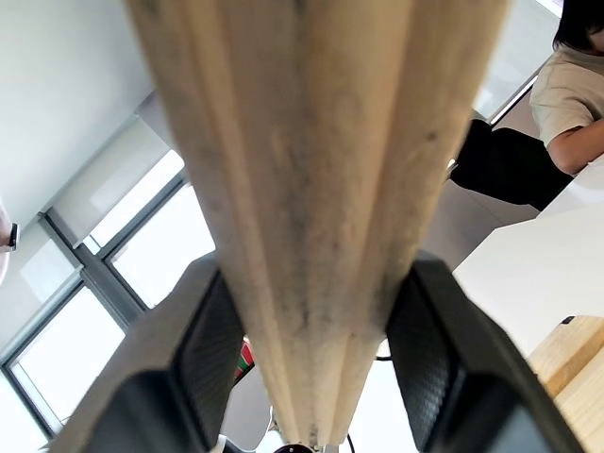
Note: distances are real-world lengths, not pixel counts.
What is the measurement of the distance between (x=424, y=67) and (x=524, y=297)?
1.859 ft

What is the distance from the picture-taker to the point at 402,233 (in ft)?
0.204

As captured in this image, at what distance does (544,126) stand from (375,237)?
107.7 cm

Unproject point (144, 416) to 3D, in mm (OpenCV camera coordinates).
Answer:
(-32, 35, 57)

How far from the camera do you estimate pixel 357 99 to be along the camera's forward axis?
0.146 ft

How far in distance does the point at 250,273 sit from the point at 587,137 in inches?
39.59

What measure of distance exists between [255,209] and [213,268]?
0.079ft

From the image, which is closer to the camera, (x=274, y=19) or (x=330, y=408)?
(x=274, y=19)

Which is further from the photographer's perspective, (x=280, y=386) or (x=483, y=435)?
(x=280, y=386)

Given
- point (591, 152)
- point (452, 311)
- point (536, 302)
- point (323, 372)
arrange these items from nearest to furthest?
point (452, 311)
point (323, 372)
point (536, 302)
point (591, 152)

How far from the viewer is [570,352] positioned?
0.952 ft

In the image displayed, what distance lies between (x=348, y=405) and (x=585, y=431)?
0.787 feet

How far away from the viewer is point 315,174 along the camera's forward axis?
0.052 meters

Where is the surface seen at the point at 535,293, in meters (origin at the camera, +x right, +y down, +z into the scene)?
(0.372, 0.085, 0.463)

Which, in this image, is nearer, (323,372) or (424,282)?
(424,282)

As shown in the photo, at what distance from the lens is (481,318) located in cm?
6.0

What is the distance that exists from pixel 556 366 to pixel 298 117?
1.266 feet

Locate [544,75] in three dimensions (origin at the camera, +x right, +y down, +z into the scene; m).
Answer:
(0.719, -0.498, 0.852)

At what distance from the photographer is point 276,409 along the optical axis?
0.118 meters

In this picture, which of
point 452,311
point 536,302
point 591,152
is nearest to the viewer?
point 452,311

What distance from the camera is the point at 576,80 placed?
797 mm

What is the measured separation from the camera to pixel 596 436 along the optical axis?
20.4cm

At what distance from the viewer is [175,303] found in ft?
0.209
